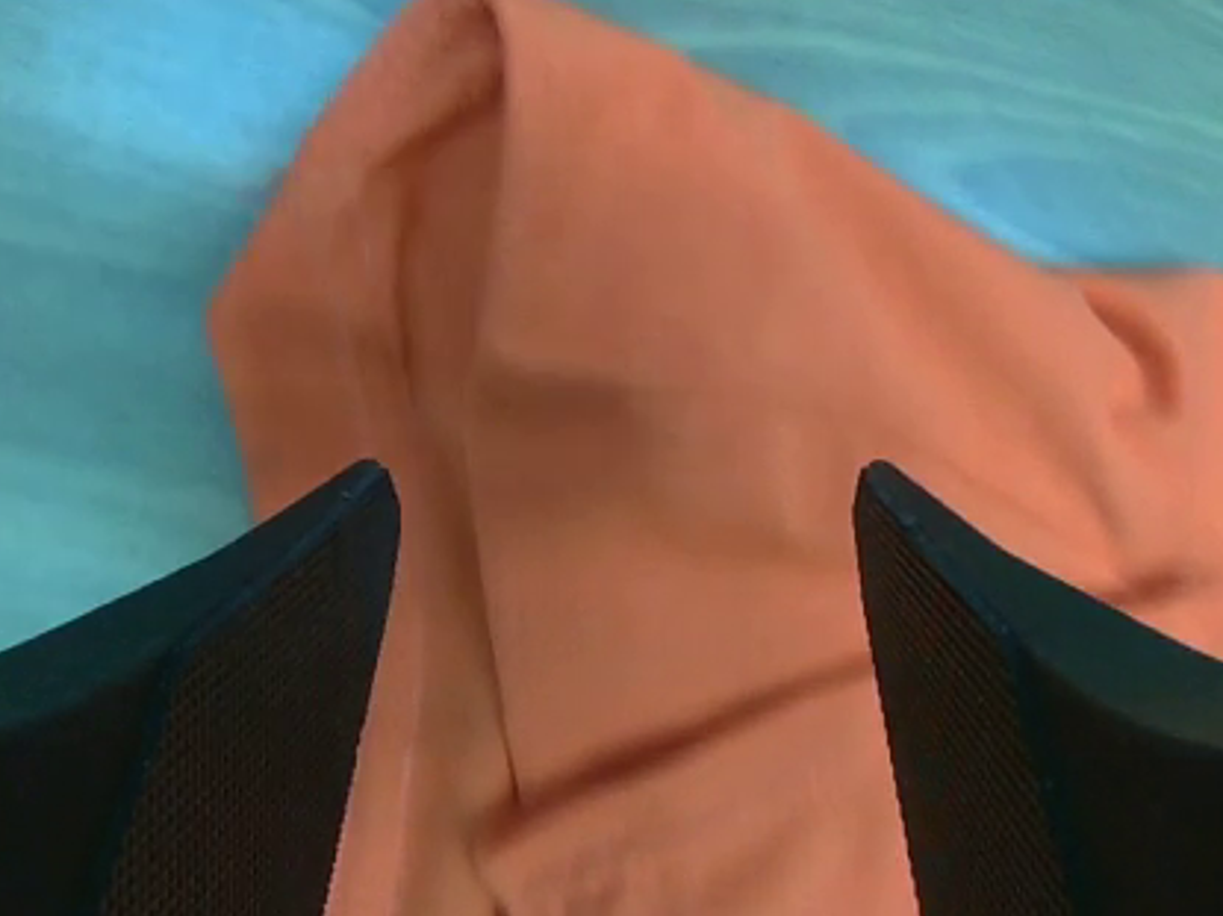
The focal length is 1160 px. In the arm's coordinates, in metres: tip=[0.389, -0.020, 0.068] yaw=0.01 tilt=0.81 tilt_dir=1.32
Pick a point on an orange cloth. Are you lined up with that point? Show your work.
Orange cloth: at (558, 275)
Going straight down, the gripper lands at: (556, 430)
Offset right in the picture ≈ 0.000 m
Offset up in the picture ≈ 0.026 m
Picture right, in the arm's axes = (cos(yaw), sin(yaw)) = (cos(0.01), sin(0.01)) = (1.000, 0.010)
Picture up, in the arm's axes = (-sin(yaw), cos(yaw)) = (-0.010, 1.000)
Move = offset right × picture right + offset up × picture up = 0.000 × (1.000, 0.010) + 0.026 × (-0.010, 1.000) = (0.000, 0.026) m
Target = tip + move = (0.389, -0.020) + (0.000, 0.026) = (0.389, 0.006) m
Length of the move = √(0.000² + 0.026²) = 0.026 m
Lined up (within 0.02 m)? 0.026 ≥ 0.02, so no
